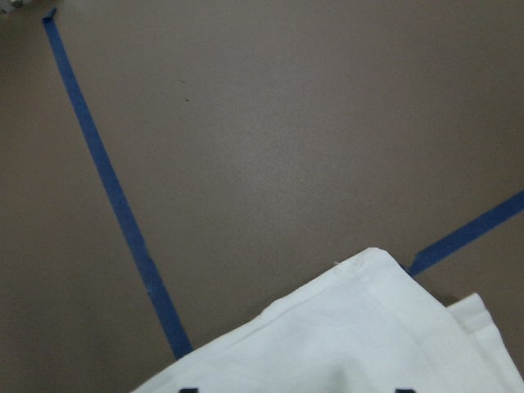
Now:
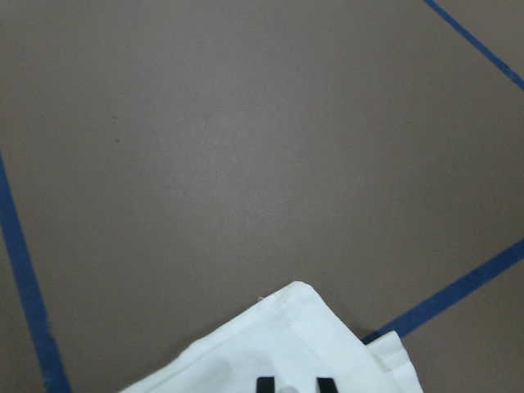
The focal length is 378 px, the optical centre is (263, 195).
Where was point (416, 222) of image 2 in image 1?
[472, 145]
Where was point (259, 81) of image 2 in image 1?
[307, 35]
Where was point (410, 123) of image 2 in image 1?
[460, 56]
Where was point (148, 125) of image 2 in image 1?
[211, 84]
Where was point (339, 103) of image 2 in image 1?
[387, 46]
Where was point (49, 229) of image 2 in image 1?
[138, 174]
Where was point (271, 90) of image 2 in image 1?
[320, 41]
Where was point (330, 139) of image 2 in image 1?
[380, 79]
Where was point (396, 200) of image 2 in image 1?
[451, 126]
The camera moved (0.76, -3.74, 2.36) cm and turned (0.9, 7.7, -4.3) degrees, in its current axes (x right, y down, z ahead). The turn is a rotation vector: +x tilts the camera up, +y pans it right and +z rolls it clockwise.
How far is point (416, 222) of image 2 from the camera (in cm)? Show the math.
Match in image 1: (472, 145)
Lens distortion: small
With the camera's turn undone = (472, 145) rotated by (-0.9, -7.7, 4.3) degrees = (412, 167)
Disparity in y = 167 − 222 = -55 px
Pixels from centre = 167 − 195 = -28 px
Depth = (focal length × move down − pixels from centre × move ahead) / disparity = (378 × (-3.74) − (-28) × 2.36) / (-55) = (-1413.72 − (-66.08)) / (-55) = -1347.64 / (-55) = 24.5 cm
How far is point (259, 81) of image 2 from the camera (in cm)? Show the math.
Match in image 1: (307, 35)
Lens distortion: small
With the camera's turn undone = (307, 35) rotated by (-0.9, -7.7, 4.3) degrees = (267, 45)
Disparity in y = 45 − 81 = -36 px
Pixels from centre = 45 − 195 = -150 px
Depth = (focal length × move down − pixels from centre × move ahead) / disparity = (378 × (-3.74) − (-150) × 2.36) / (-36) = (-1413.72 − (-354)) / (-36) = -1059.72 / (-36) = 29.4 cm
